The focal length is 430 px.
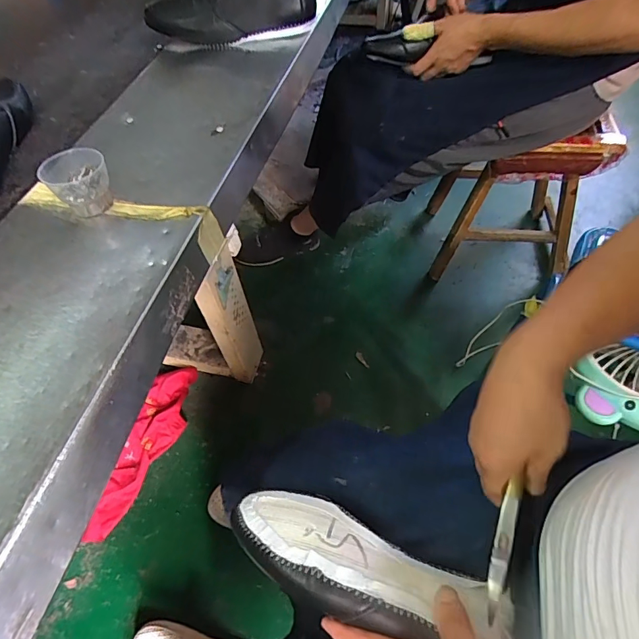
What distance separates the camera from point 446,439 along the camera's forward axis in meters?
0.47

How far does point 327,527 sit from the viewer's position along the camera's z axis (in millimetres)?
396

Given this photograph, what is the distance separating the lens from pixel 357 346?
1.15m

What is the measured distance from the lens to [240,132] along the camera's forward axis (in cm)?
54.0

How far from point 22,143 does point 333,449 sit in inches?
24.88

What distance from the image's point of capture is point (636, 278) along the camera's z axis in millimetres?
338

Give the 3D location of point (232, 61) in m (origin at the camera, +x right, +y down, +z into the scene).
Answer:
(-0.140, -0.416, 0.690)

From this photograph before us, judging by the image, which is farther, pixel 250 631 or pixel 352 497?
pixel 250 631

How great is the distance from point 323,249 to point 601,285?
104.8 cm

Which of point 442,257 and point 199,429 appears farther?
point 442,257

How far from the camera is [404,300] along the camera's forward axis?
48.84 inches

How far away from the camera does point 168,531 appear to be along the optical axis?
93.2 cm

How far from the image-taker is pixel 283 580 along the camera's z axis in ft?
1.20

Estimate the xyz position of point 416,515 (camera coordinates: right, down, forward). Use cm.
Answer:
(9.4, 19.0, 41.4)

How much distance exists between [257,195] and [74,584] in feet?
3.77

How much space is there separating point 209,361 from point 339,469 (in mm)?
659

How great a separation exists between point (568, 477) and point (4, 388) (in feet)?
1.61

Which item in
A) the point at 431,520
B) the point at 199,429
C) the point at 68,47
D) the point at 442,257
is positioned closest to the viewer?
the point at 431,520

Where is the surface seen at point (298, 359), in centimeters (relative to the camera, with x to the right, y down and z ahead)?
(-5.5, 10.6, 113.6)

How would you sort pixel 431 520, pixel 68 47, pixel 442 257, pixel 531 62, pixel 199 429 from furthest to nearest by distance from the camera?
pixel 442 257
pixel 199 429
pixel 68 47
pixel 531 62
pixel 431 520

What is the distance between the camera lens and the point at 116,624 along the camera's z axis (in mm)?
840

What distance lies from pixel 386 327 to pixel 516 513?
0.85 metres

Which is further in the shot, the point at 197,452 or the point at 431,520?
the point at 197,452
